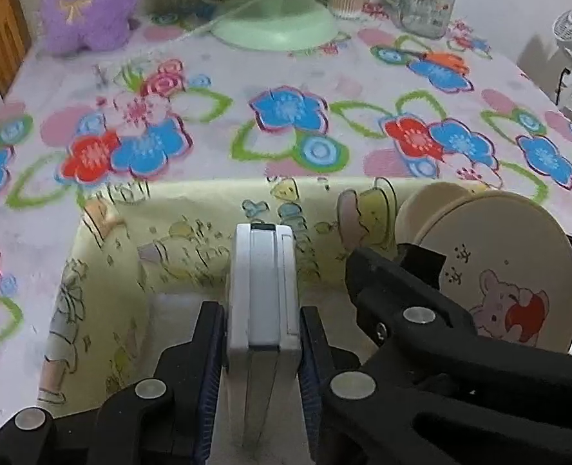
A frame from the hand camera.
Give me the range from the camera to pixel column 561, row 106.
Roughly 69.0 centimeters.
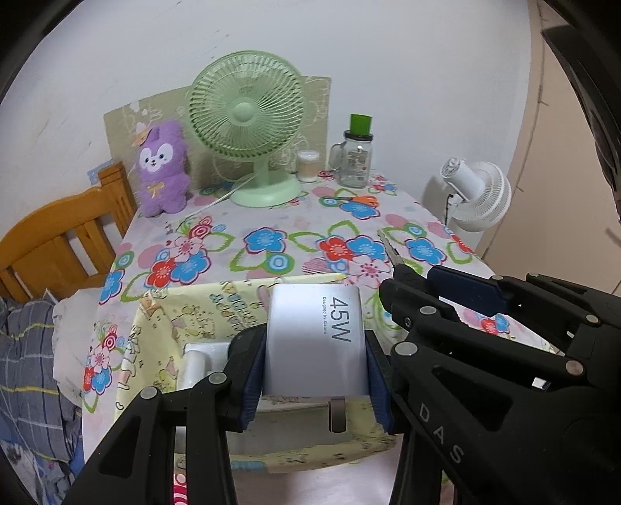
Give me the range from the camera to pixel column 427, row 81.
Roughly 51.8 centimeters.
